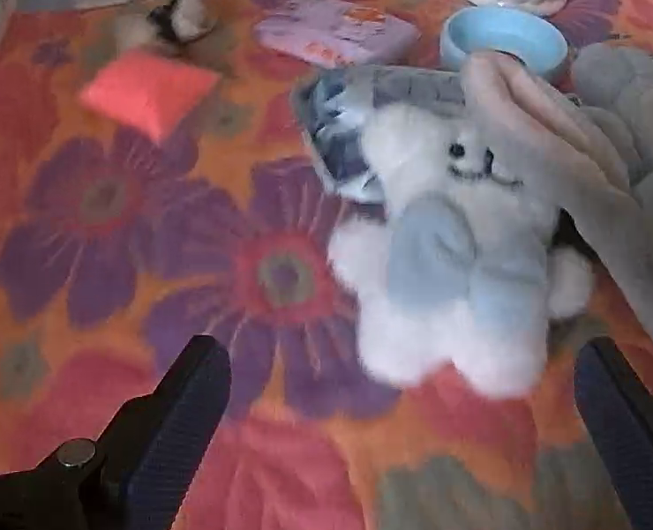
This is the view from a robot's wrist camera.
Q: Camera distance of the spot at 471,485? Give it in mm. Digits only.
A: 152
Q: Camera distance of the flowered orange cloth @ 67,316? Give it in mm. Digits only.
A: 193
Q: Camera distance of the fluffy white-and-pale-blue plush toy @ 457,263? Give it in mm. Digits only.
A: 149
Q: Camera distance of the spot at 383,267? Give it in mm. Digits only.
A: 159
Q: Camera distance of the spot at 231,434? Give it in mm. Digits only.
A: 167
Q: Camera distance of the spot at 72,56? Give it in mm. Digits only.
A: 271
